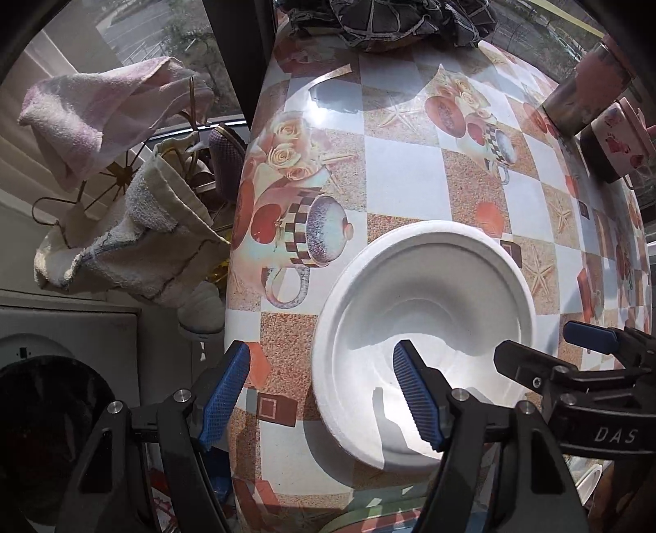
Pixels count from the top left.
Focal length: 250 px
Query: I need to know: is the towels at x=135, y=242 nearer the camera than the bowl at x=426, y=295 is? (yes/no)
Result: No.
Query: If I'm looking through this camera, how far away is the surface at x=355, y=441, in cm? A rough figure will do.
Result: 10 cm.
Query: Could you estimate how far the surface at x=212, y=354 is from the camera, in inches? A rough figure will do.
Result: 26 in.
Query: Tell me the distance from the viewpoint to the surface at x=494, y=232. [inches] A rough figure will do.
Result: 6 in.
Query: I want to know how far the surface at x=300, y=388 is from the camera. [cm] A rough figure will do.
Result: 14 cm.
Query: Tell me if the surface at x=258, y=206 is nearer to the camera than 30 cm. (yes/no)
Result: Yes.
